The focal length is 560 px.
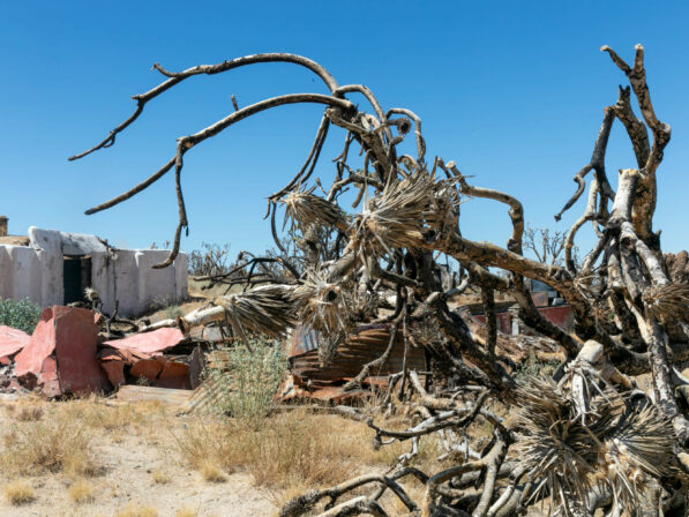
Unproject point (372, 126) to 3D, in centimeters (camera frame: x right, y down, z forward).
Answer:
(11, -54, 227)

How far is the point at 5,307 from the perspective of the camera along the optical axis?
16837mm

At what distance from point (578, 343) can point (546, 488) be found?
48.3 inches

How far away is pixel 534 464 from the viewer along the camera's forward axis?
4.79 ft

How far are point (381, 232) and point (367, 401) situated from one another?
6.74 m

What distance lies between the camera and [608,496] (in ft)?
8.14

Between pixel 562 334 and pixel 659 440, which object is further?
pixel 562 334

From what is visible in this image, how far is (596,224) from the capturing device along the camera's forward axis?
9.30 feet

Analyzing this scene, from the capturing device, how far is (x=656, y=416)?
5.61 feet

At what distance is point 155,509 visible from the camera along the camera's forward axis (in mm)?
4758

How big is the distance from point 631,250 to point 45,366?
9706 mm

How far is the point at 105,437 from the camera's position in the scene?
278 inches

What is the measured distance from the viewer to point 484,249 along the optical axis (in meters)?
1.92

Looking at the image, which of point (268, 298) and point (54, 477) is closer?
point (268, 298)

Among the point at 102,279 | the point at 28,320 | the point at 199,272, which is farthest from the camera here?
the point at 199,272

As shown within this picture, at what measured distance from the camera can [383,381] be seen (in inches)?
313

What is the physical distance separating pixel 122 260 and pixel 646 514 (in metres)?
23.9

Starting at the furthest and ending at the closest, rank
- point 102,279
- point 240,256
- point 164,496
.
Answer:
point 102,279 > point 164,496 > point 240,256

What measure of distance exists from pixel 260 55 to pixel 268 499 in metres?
4.07

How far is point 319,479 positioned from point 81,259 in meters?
20.9

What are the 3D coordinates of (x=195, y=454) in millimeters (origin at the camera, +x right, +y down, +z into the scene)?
(-1611, 2116, 5970)

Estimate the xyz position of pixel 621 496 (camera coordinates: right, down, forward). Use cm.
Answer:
(70, 61, 143)

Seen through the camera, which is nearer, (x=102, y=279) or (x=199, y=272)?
(x=102, y=279)
